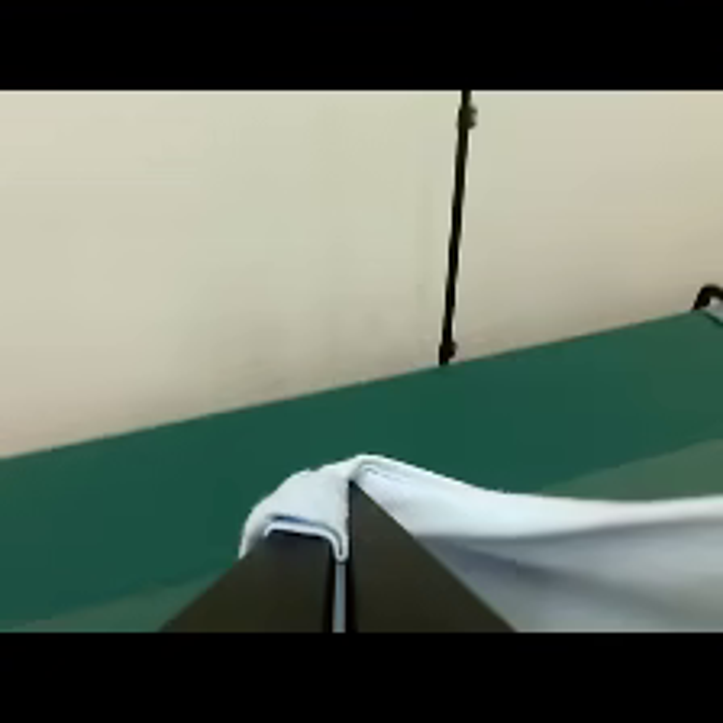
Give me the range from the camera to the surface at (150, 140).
23.6 inches
